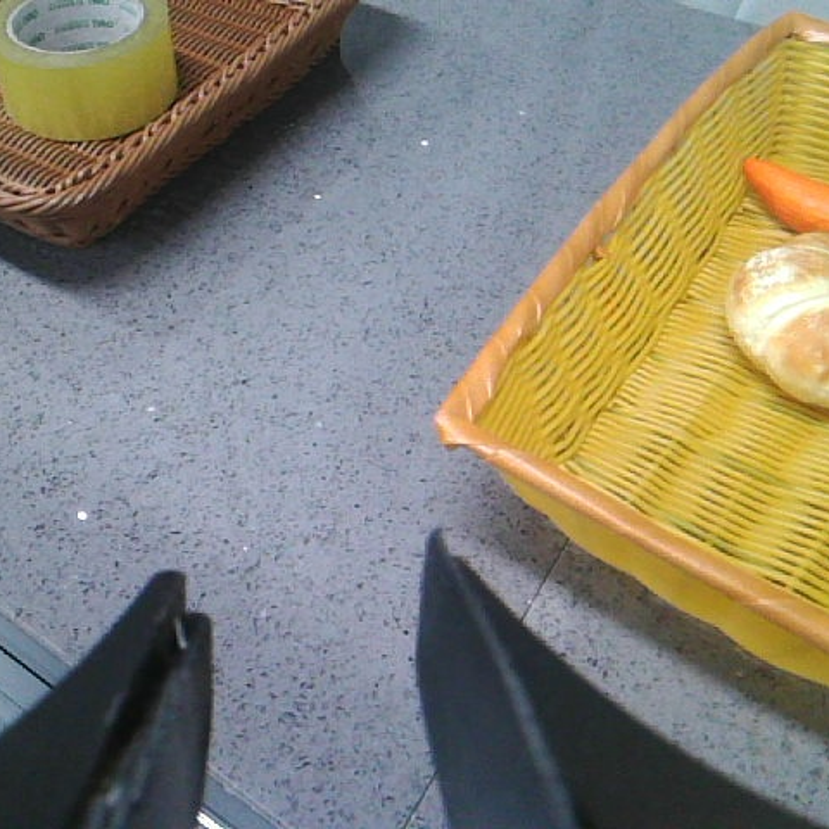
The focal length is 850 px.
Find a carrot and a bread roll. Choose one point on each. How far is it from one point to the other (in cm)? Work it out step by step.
Carrot: at (798, 194), depth ≈ 44.9 cm
Bread roll: at (798, 318), depth ≈ 36.8 cm
Offset across the image ≈ 8.7 cm
Depth offset = 44.9 - 36.8 = 8.1 cm
Straight-line distance = sqrt(offset across the image^2 + depth offset^2) = sqrt(8.7^2 + 8.1^2) = 11.9 cm
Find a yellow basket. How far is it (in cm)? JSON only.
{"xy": [610, 468], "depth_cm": 36.0}
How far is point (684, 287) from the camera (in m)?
0.433
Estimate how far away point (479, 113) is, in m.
0.557
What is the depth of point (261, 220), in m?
0.492
